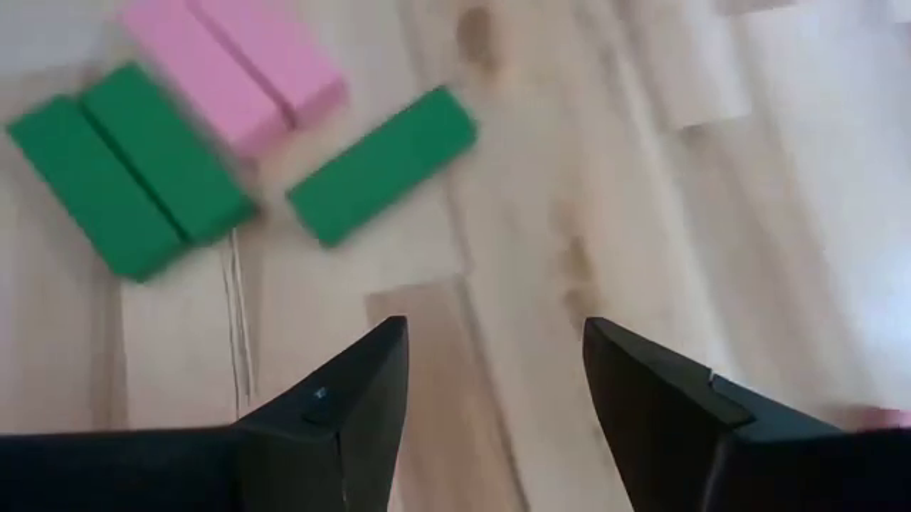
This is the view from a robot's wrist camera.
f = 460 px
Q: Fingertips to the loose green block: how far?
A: 92 millimetres
